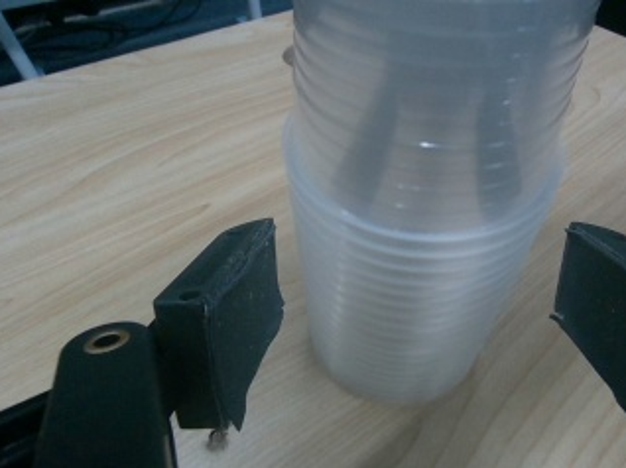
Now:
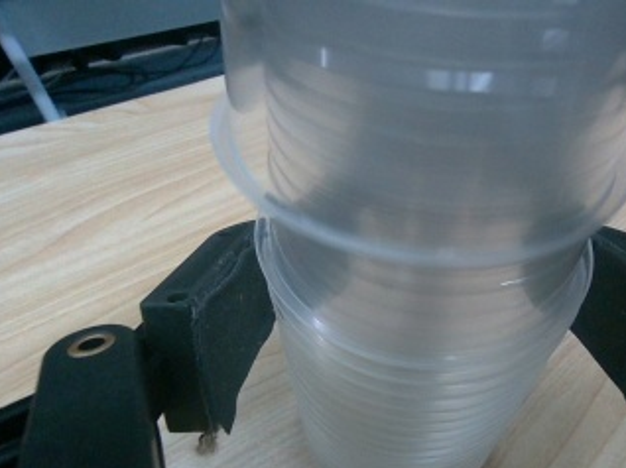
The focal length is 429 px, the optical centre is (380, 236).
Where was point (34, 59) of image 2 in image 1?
[7, 13]
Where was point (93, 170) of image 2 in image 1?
[102, 120]
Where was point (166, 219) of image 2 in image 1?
[178, 166]
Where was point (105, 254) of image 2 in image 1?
[123, 198]
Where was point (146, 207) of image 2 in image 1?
[158, 155]
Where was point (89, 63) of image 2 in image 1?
[65, 18]
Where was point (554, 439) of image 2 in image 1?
[534, 350]
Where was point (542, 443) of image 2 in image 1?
[524, 353]
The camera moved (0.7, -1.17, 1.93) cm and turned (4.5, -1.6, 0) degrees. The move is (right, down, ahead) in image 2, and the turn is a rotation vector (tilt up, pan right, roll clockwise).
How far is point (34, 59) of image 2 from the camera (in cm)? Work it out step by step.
Same point in image 1: (7, 13)
Lens distortion: small
Corrected for the turn = (7, 13) rotated by (-4.5, 1.6, 0) degrees = (40, 59)
Parallax in x = 40 - 34 = 6 px, too small to triangulate
Depth by eye ≈ 127.7 cm
